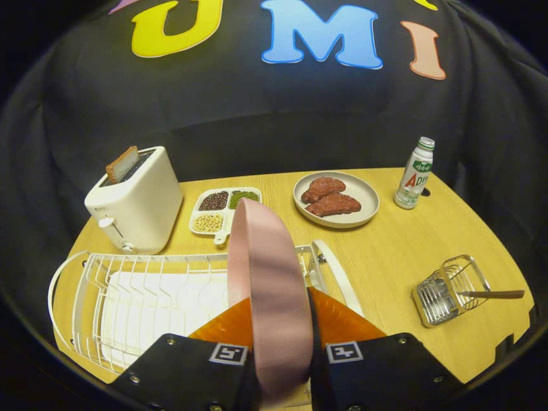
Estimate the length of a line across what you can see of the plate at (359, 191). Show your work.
Real size ≈ 20.4 cm
Edge pixels: (293, 199), (378, 199)
Size in pixels = 378 − 293 = 85 px
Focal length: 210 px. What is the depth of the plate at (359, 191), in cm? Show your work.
Depth = focal length × real size ÷ size in pixels = 210 × 20.4 ÷ 85 = 50.4 cm
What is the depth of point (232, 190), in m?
0.511
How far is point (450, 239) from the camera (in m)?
0.367
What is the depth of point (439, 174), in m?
0.754
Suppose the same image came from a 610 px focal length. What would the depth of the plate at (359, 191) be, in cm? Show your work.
Depth = focal length × real size ÷ size in pixels = 610 × 20.4 ÷ 85 = 146.4 cm
